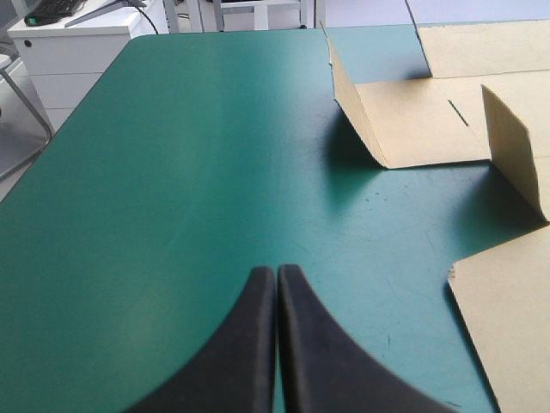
From the lens, the spot at column 544, row 345 is about 27.8 cm away.
Between the spot at column 455, row 66 and the spot at column 27, row 400, the greater distance from the camera belongs to the spot at column 455, row 66.
The spot at column 339, row 205 is at a depth of 39.2 cm.
Between the spot at column 138, row 87 and the spot at column 411, row 275, the one that comes first in depth is the spot at column 411, row 275.
The spot at column 338, row 100 has a depth from the camera of 41.0 cm.
